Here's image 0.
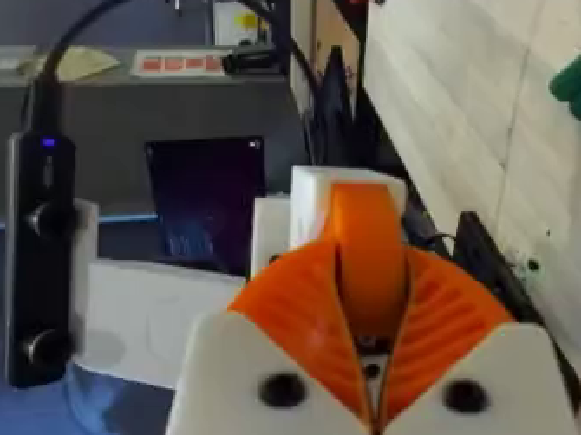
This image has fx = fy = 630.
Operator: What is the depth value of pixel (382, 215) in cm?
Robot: Looks like 18.7cm.
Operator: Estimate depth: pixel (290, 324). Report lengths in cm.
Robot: Maybe 16.5cm.
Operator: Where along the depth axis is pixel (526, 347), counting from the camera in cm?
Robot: Its depth is about 15.1cm.
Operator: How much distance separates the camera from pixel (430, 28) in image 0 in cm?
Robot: I'd say 60.2cm.
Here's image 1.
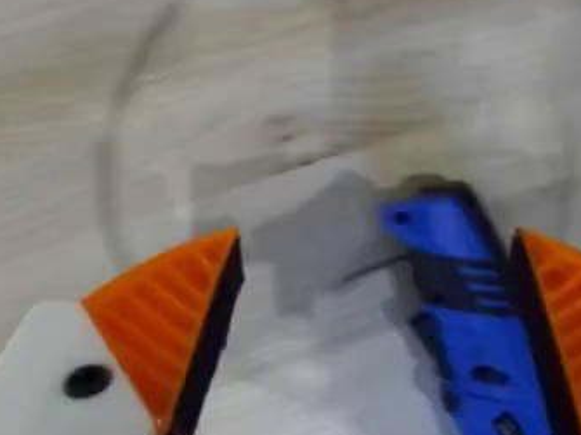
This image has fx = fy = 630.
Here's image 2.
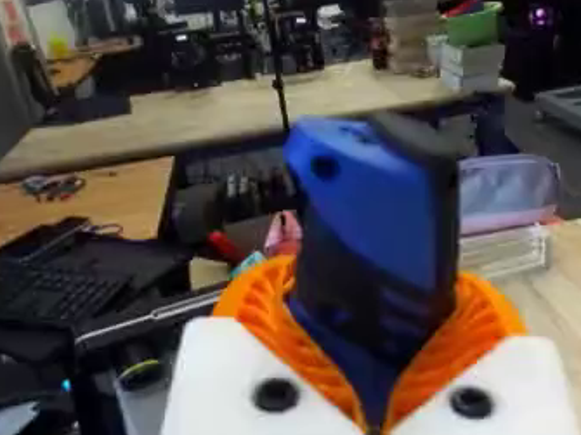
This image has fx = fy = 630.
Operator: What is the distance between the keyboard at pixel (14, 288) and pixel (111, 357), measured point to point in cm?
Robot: They're about 80.2cm apart.
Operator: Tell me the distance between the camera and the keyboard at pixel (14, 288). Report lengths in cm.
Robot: Close to 101.5cm.
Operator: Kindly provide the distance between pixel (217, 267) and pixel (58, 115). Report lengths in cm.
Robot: approx 191.6cm
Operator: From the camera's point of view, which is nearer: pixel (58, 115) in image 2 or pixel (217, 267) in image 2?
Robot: Should be pixel (217, 267) in image 2.
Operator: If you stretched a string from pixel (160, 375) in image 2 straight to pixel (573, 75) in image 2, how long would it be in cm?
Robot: Straight line: 492.8cm.
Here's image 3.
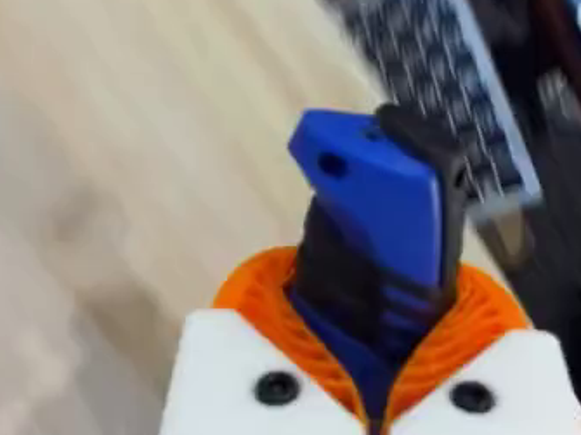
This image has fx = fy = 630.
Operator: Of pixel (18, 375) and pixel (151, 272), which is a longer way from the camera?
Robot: It would be pixel (151, 272).
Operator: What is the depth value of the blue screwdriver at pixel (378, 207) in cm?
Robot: It's about 15.6cm away.
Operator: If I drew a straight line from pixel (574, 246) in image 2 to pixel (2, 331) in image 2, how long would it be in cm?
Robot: Best guess: 83.7cm.
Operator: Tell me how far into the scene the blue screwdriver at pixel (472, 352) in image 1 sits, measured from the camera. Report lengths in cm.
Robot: I'd estimate 28.0cm.
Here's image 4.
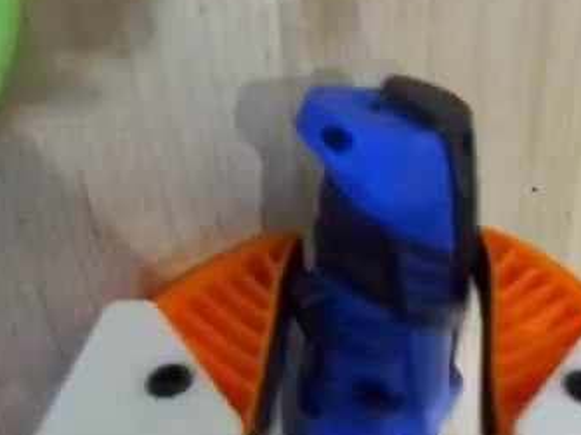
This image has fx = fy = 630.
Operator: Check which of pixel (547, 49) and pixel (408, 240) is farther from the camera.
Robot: My answer is pixel (547, 49).
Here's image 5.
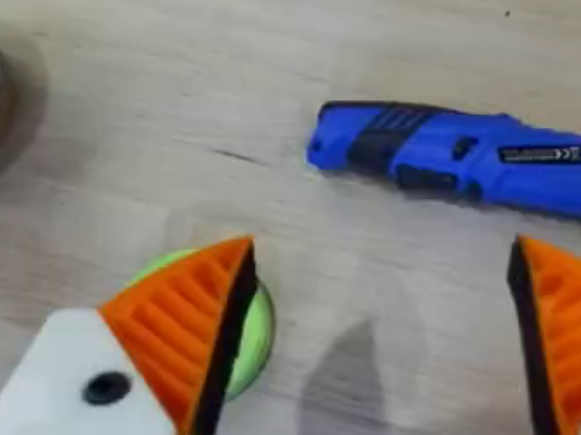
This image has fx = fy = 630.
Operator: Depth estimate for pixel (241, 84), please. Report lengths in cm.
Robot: Somewhere near 43.1cm.
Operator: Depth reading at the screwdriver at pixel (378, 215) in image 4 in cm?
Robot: Its depth is about 16.8cm.
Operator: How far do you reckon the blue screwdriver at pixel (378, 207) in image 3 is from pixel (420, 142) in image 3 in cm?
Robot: Estimated: 1.9cm.
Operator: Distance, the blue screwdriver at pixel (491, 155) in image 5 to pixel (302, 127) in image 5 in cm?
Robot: I get 12.8cm.
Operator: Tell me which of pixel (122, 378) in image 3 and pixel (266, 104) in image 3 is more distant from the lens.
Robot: Looks like pixel (266, 104) in image 3.
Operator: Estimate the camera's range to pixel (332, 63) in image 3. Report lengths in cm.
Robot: Approximately 49.7cm.
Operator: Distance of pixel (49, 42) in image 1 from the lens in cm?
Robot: Somewhere near 28.6cm.
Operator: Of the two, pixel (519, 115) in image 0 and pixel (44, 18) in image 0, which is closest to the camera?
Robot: Pixel (519, 115) in image 0.
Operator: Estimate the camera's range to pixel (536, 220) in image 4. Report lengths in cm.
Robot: It's roughly 31.0cm from the lens.
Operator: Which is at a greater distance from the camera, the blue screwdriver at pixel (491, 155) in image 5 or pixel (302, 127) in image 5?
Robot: I'd go with pixel (302, 127) in image 5.
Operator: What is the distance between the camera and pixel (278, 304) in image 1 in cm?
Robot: About 31.0cm from the camera.
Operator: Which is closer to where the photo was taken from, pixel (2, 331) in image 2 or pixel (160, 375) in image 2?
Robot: Pixel (160, 375) in image 2 is closer.
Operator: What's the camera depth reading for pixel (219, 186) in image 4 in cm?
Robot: It's 18.3cm away.
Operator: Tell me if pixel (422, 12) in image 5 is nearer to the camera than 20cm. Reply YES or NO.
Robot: NO.
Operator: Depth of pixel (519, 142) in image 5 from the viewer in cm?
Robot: Close to 33.8cm.
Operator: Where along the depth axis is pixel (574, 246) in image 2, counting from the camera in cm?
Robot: Roughly 91.1cm from the viewpoint.
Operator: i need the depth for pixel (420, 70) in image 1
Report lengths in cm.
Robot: Pixel (420, 70) in image 1 sits about 29.6cm away.
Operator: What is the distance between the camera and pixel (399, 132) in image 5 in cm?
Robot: Pixel (399, 132) in image 5 sits about 35.8cm away.
